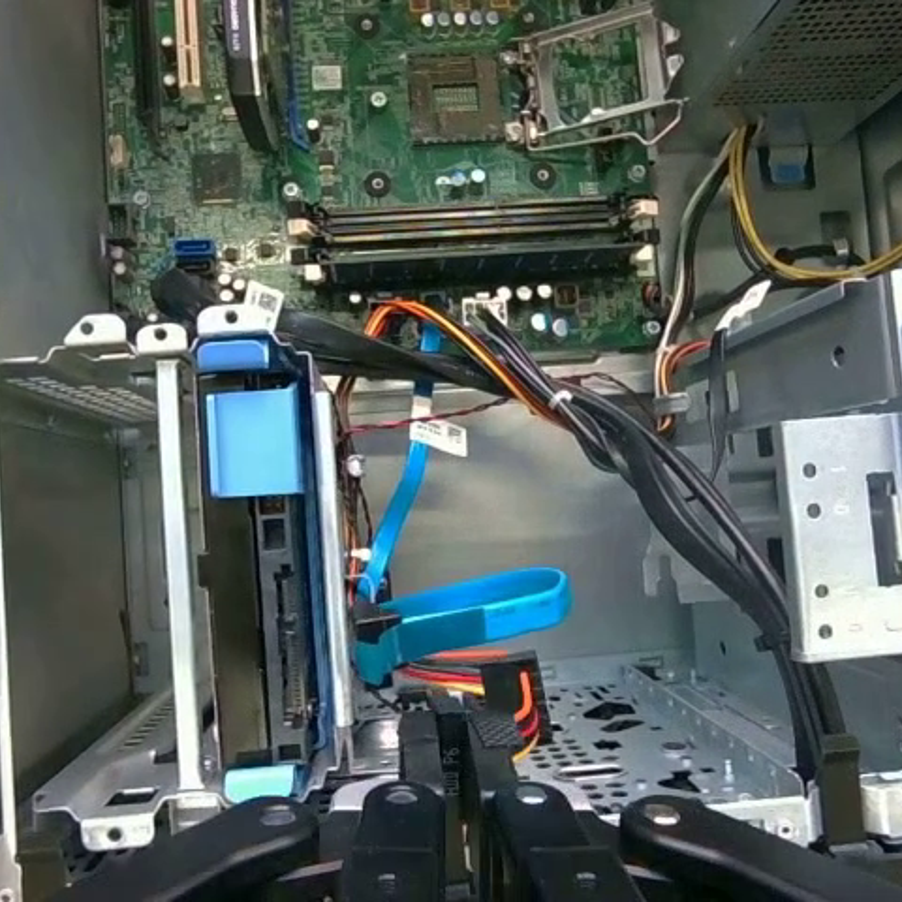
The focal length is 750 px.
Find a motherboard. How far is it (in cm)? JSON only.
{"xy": [341, 155], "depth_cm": 33.4}
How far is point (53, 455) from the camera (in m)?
0.264
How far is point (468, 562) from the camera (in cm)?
34.5
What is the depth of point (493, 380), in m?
0.282
